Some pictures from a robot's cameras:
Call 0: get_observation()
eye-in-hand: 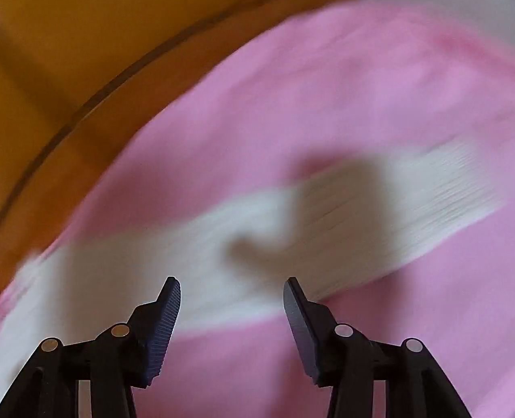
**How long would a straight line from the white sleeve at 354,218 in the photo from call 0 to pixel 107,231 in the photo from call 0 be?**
My estimate is 12.2 inches.

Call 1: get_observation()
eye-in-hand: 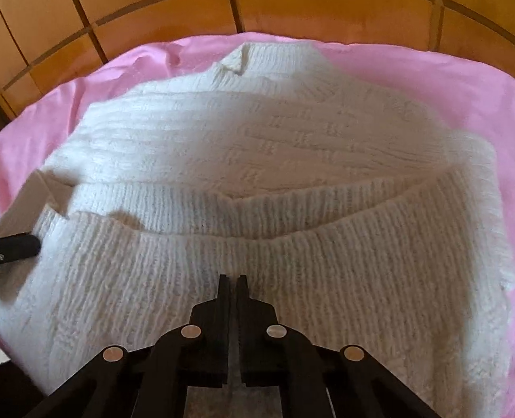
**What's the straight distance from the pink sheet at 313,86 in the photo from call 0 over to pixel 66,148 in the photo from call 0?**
Close to 16.7 inches.

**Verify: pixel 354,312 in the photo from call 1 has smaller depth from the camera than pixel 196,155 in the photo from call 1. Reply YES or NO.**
YES.

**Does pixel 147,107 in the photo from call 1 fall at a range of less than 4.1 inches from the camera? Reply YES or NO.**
NO.

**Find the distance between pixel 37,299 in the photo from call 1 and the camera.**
4.3 inches or so.

